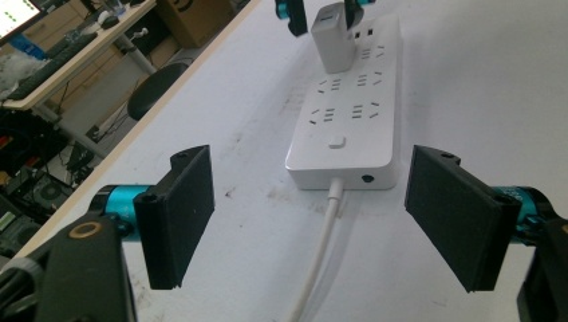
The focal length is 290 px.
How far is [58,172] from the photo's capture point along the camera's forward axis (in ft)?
6.528

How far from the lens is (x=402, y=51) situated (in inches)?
12.59

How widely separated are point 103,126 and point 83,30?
3.124 ft

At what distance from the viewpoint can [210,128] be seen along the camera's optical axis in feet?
1.257

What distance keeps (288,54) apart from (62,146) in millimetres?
2460

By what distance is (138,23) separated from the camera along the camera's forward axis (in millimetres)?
2314

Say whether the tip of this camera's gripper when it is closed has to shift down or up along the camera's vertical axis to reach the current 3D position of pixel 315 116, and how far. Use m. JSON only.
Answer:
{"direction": "up", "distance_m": 0.049}

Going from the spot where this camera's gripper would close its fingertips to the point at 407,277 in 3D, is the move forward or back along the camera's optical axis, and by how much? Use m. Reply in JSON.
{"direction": "forward", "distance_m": 0.070}

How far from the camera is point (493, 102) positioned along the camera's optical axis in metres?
0.237

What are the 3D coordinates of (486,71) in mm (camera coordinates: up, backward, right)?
(80, -260, 183)

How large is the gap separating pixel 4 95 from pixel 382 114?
5.259 ft

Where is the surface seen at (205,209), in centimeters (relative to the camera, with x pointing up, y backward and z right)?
(-1.7, -10.1, -2.7)

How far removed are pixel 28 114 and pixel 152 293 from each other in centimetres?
247.4

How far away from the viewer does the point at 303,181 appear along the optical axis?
0.248 meters

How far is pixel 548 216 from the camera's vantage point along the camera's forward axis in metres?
0.075

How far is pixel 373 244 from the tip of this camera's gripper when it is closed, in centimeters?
11.8

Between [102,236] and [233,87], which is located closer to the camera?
[102,236]

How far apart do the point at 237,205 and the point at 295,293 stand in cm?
10.3

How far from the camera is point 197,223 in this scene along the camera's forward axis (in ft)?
0.301

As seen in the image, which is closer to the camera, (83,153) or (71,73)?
(71,73)

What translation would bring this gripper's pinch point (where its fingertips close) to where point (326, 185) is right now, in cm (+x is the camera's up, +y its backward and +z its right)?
(-1.3, -12.9, 2.5)

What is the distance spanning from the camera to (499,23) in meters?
0.292

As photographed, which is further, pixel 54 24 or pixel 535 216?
pixel 54 24

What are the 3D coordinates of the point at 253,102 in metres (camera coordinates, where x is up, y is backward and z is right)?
(0.076, -0.380, -0.040)

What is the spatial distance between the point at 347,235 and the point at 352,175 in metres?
0.045

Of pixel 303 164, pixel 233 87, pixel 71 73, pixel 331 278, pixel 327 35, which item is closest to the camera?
pixel 331 278

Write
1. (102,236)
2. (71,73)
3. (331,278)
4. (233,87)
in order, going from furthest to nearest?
1. (71,73)
2. (233,87)
3. (331,278)
4. (102,236)
